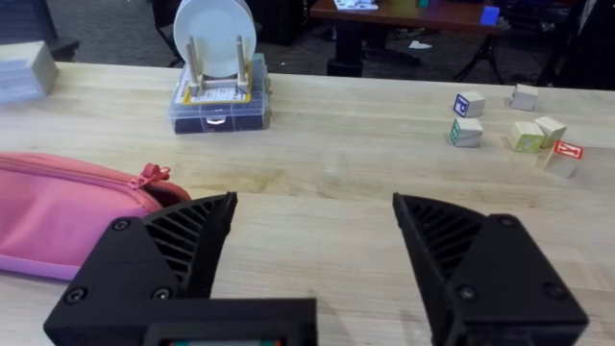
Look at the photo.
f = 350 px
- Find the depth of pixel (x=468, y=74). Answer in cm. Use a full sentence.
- From where the picture was taken, pixel (x=468, y=74) is about 218.1 cm away.
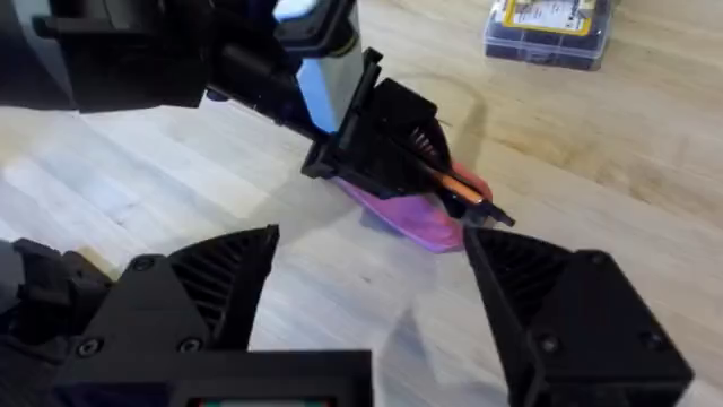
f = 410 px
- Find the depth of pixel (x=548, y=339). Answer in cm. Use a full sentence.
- From where the picture was taken, pixel (x=548, y=339) is about 10.8 cm away.
